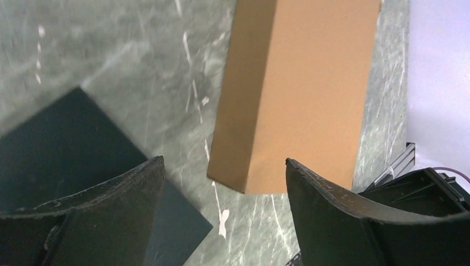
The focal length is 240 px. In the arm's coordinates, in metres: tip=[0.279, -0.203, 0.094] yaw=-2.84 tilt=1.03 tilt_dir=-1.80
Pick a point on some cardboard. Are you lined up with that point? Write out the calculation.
Cardboard: at (299, 57)
Where the gripper would land if it went straight down: (168, 149)
Gap right in the picture: about 0.095 m
Gap up in the picture: about 0.084 m
Picture right, in the arm's axes = (cos(yaw), sin(yaw)) = (cos(-2.84), sin(-2.84)) = (-0.955, -0.297)
Picture up, in the arm's axes = (-sin(yaw), cos(yaw)) = (0.297, -0.955)
Move = gap right * picture right + gap up * picture up = 0.095 * (-0.955, -0.297) + 0.084 * (0.297, -0.955) = (-0.066, -0.108) m
New position = tip + move = (0.279, -0.203) + (-0.066, -0.108) = (0.213, -0.311) m
Length of the move = sqrt((-0.066)^2 + (-0.108)^2) = 0.127 m
Lined up (within 0.02 m)? 0.127 >= 0.02, so no
